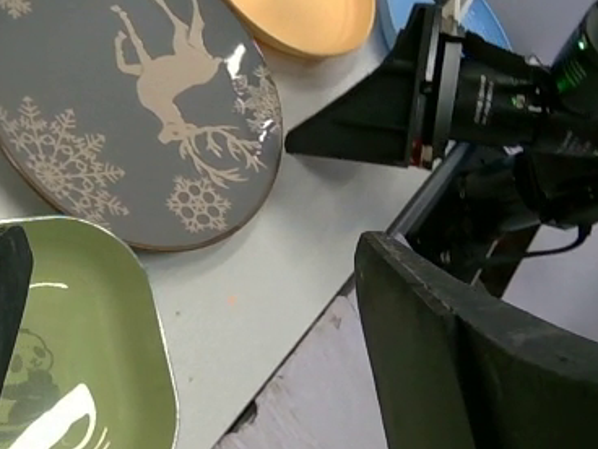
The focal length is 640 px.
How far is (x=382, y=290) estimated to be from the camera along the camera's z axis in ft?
0.426

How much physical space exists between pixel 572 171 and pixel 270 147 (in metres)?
0.224

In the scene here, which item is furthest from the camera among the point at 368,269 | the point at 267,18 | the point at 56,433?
the point at 267,18

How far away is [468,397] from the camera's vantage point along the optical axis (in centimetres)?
8.8

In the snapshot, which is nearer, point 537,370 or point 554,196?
point 537,370

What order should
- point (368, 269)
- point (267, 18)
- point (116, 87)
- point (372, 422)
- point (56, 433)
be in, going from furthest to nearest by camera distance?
point (267, 18) > point (372, 422) > point (116, 87) > point (56, 433) > point (368, 269)

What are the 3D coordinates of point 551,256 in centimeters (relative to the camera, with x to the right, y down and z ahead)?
(25.5, 3.1, 69.3)

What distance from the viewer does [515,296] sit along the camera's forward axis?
0.628 m

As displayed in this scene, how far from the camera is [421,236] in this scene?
542mm

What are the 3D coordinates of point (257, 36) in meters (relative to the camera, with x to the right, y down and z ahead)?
(-0.031, -0.143, 0.477)

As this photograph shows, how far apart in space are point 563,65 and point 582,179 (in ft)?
0.454

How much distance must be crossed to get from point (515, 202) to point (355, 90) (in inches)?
8.43

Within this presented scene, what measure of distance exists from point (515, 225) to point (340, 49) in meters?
0.212

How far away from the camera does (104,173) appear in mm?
360

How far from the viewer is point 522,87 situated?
1.320 ft

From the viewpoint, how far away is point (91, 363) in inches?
13.00

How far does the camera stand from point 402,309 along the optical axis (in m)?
0.116

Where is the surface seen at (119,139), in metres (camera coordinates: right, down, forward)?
(-0.109, -0.052, 0.376)

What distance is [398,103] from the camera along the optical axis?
403 mm

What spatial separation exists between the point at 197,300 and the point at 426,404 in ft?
0.977

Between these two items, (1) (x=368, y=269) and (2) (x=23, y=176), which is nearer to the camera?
(1) (x=368, y=269)

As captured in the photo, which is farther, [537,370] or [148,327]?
[148,327]

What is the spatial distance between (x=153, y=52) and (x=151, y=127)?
0.056 m
